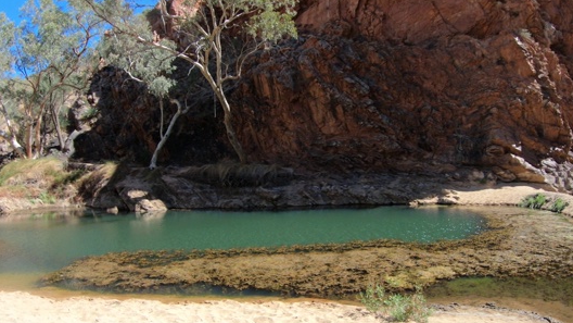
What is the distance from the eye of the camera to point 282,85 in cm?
2693

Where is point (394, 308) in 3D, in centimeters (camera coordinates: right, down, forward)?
(150, 204, 610)

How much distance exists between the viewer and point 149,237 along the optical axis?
49.2 feet

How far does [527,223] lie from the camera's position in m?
14.4

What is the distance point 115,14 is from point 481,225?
65.0ft

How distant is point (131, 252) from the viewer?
12592mm

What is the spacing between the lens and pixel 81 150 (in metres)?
34.0

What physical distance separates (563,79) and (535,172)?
961cm

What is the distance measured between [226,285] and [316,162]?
17.1 m

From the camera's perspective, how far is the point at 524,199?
19.0 m

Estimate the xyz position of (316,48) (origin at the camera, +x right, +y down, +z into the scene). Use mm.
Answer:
(1842, -6909, 27252)

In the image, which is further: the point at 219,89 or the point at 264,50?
the point at 264,50

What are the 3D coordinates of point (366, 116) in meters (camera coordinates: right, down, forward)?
(4.69, -2.61, 25.94)

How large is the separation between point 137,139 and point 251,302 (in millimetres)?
27221

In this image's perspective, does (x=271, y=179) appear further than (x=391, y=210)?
Yes

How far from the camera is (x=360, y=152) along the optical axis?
25380 millimetres

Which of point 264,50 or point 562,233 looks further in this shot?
point 264,50

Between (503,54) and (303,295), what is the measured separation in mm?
23961

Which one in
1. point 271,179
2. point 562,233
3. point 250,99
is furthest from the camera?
point 250,99

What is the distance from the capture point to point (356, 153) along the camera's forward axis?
2538cm

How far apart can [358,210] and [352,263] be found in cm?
997

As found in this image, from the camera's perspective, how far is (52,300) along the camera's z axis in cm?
787

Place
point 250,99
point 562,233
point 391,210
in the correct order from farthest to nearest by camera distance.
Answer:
point 250,99, point 391,210, point 562,233
